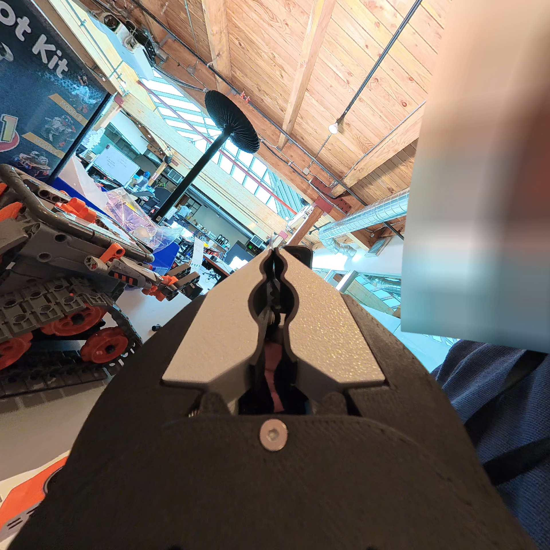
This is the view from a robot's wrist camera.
Pixel x=38, y=155: more than 57 centimeters from the lens or not? no
Say which is more distant from the camera: pixel x=100, y=167 or pixel x=146, y=64. pixel x=100, y=167
Which is the more faraway one, pixel x=239, y=408 or pixel x=399, y=376? pixel x=239, y=408
pixel x=236, y=354 further from lens than pixel x=437, y=343 no
How far do you reckon pixel x=399, y=376 is from pixel x=437, y=343? roughly 360.9 centimeters
Pixel x=146, y=64 and pixel x=239, y=408: distance? roughly 496.3 centimeters
